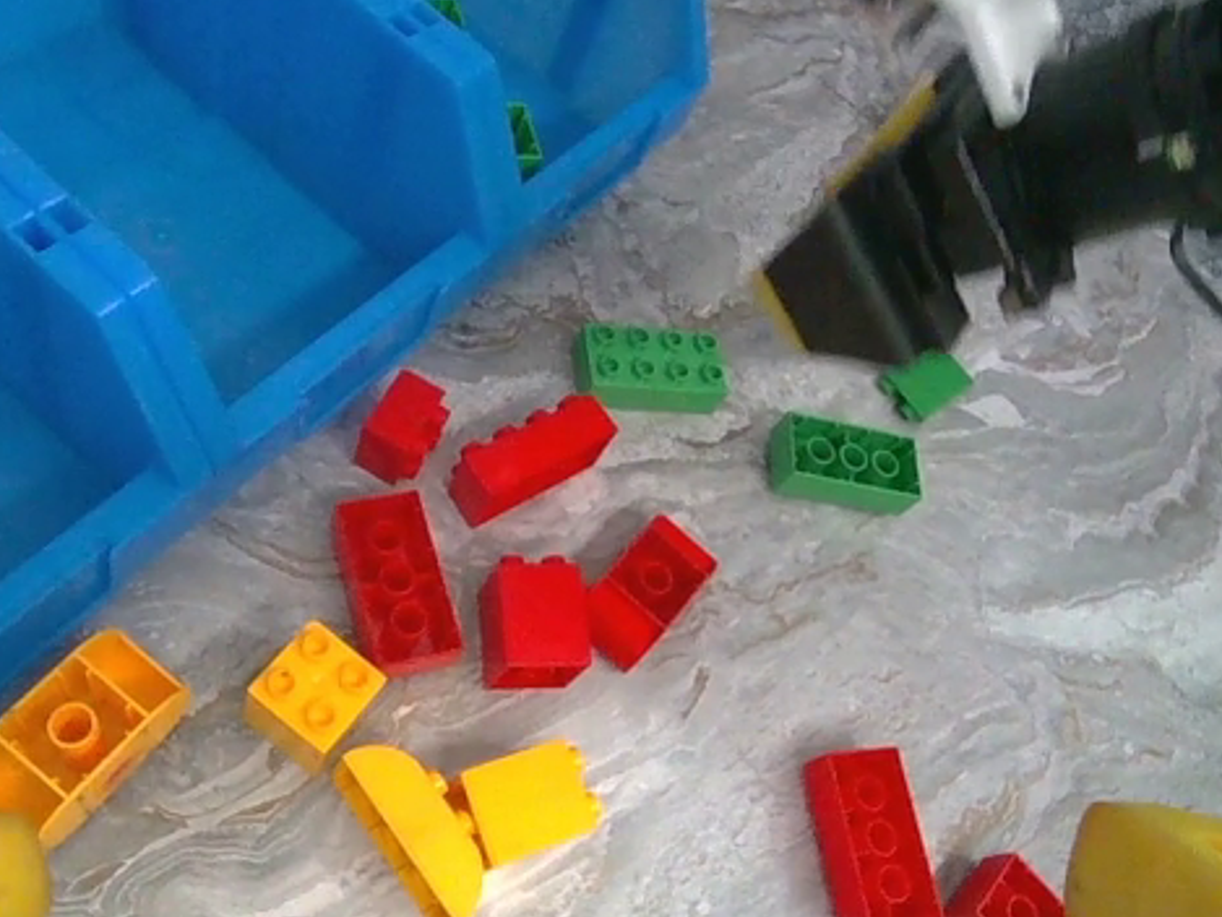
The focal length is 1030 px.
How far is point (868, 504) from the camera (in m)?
0.456
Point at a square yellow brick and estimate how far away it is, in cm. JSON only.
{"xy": [319, 689], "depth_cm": 32.3}
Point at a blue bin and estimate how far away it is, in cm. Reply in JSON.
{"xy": [97, 160], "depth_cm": 43.0}
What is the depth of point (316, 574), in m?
0.381
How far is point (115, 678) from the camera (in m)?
0.316
